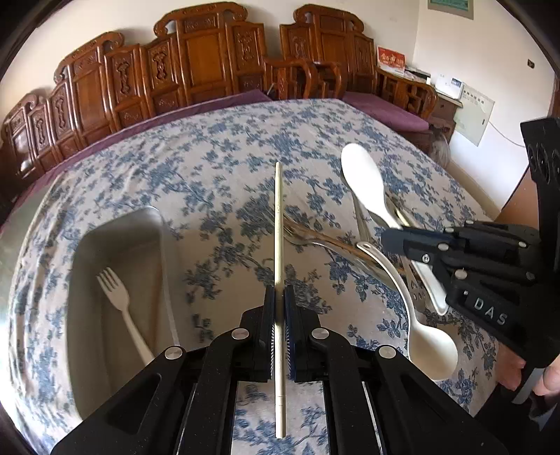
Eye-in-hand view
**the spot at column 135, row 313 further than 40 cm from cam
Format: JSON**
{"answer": false}

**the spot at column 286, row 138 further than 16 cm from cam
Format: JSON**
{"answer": true}

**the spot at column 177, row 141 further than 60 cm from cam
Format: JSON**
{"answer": false}

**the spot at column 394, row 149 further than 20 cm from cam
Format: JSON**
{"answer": true}

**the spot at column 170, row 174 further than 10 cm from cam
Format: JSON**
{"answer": true}

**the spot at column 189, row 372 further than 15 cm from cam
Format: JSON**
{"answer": false}

